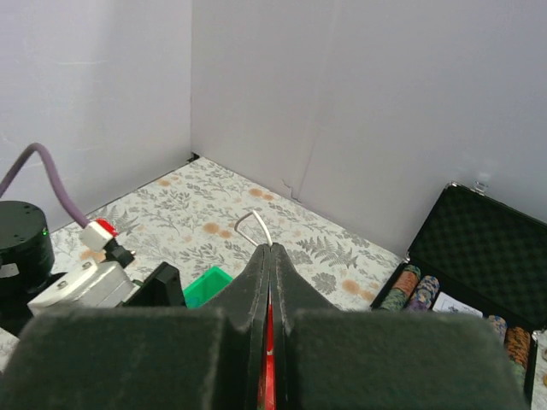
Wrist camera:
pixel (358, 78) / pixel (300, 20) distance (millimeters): 184
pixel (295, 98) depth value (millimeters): 835
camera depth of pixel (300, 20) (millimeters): 741
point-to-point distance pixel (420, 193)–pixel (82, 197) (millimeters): 816
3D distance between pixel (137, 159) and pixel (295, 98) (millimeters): 461
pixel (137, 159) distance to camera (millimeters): 924
